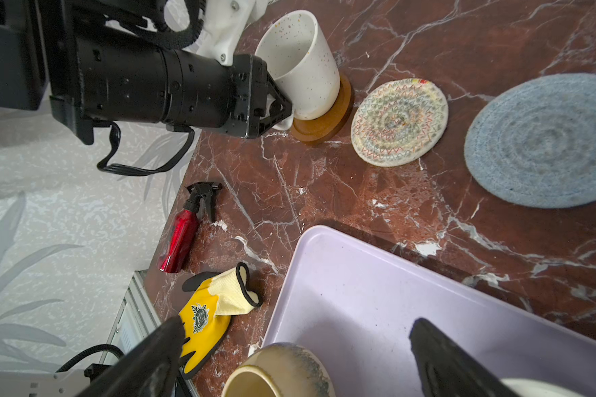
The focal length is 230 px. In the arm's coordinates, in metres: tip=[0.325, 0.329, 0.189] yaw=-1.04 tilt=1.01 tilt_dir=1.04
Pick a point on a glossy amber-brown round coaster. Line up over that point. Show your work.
Glossy amber-brown round coaster: at (334, 120)
Where the gripper would land: (401, 304)
Gap right in the image ≈ -0.047 m
Gap up in the image ≈ 0.218 m
Image right, in the arm's axes = (cos(yaw), sin(yaw)) = (cos(-1.04), sin(-1.04)) = (0.506, -0.862)
Image up, in the arm's axes = (-sin(yaw), cos(yaw)) = (0.862, 0.506)
Move = gap right × image right + gap up × image up = -0.047 × (0.506, -0.862) + 0.218 × (0.862, 0.506) = (0.164, 0.151) m
New position = tip + move = (0.325, 0.329) + (0.164, 0.151) = (0.489, 0.480) m
Length of the move = √(0.164² + 0.151²) = 0.223 m
Lined up before moving (within 0.02 m)? 0.223 ≥ 0.02, so no
